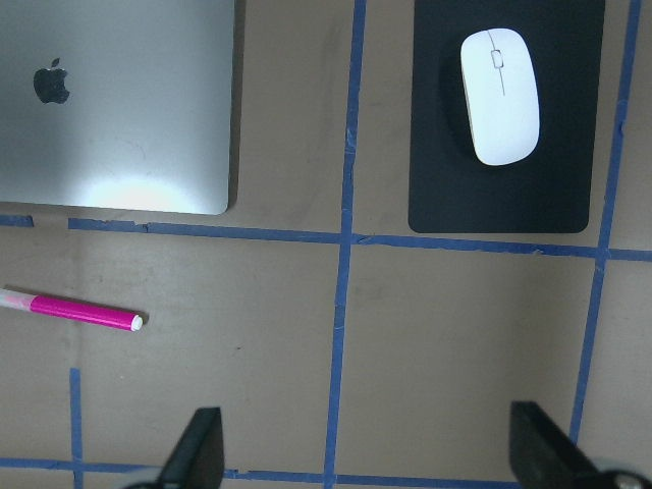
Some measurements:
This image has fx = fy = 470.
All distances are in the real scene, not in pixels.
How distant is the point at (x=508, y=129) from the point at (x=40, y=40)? 40.1 centimeters
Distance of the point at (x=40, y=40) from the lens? 39.6 centimeters
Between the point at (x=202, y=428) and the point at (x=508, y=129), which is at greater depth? the point at (x=508, y=129)
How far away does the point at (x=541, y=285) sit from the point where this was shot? 44.2 centimeters
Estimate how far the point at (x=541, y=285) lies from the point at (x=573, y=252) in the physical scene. 4.2 centimeters
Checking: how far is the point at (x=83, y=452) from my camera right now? 46.0 centimeters
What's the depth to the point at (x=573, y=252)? 43.7 centimeters
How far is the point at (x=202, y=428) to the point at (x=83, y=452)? 41.6 centimeters
